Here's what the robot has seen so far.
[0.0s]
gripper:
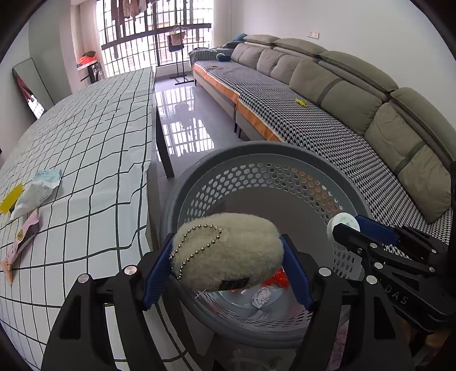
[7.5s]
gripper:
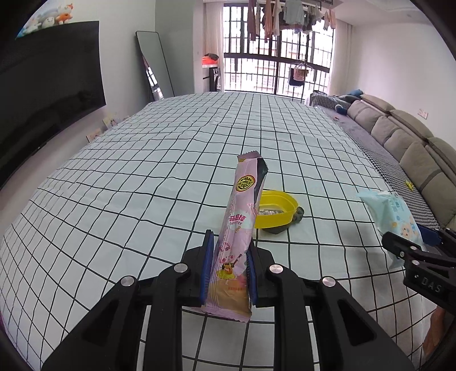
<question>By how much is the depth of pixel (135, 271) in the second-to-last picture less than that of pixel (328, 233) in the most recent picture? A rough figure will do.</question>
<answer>5in</answer>
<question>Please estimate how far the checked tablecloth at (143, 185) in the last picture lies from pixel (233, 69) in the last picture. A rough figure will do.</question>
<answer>150in</answer>
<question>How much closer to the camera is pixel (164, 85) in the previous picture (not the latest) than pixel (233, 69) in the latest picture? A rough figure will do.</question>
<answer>20in</answer>
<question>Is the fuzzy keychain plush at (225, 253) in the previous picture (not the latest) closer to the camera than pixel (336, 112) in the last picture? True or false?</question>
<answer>true</answer>
